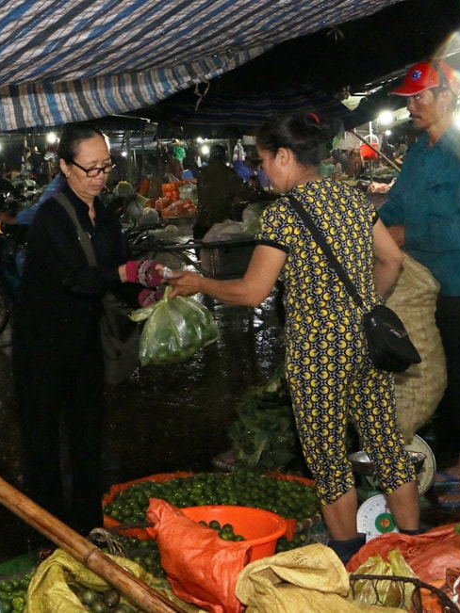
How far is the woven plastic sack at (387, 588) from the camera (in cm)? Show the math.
Endpoints: (350, 585), (414, 585)
True span ≈ 20.2 cm
Apparent span = 414 − 350 = 64 px
Focal length ≈ 910 px
Distance from the camera = focal length × true span / apparent span = 910 × 20.2 / 64 = 287.2 cm
